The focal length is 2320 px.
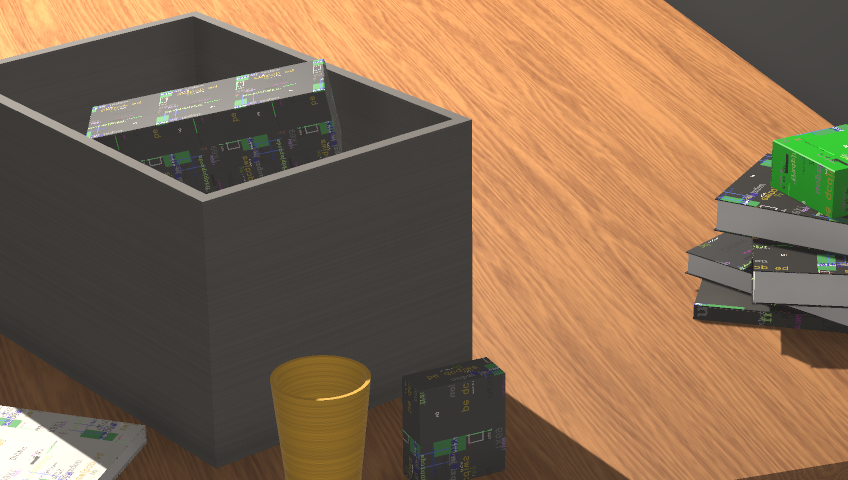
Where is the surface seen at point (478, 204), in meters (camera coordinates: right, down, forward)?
(0.053, -0.034, 2.256)

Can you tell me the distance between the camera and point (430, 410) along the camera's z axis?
67.52 inches

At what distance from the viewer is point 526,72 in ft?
8.574

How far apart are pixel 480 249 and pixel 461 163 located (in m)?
0.316

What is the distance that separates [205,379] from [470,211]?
0.877 feet

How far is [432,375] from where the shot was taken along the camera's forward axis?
1729 millimetres

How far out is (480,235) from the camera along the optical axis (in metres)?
2.186

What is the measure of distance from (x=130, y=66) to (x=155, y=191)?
0.357m

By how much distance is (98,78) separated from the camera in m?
2.048

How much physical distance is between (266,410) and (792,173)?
523 millimetres

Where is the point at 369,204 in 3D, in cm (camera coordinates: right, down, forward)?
(-4.2, -2.7, 179.6)

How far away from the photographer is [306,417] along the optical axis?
1655mm

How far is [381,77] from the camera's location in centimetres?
260.3

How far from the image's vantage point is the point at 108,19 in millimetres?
2808

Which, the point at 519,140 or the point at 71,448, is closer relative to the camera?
the point at 71,448

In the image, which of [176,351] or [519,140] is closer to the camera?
[176,351]
